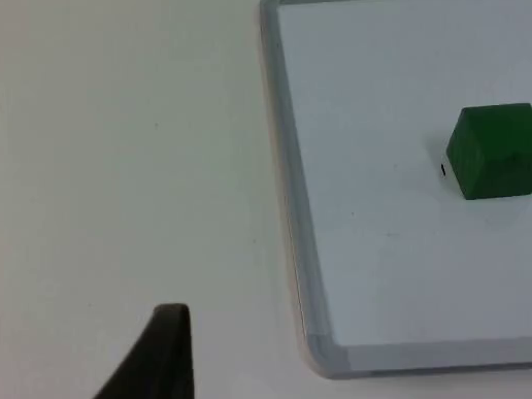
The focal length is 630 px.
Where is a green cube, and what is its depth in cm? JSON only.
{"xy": [489, 150], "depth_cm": 42.7}
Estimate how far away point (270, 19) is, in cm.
61.3
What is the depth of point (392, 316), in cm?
40.9
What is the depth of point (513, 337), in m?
0.40
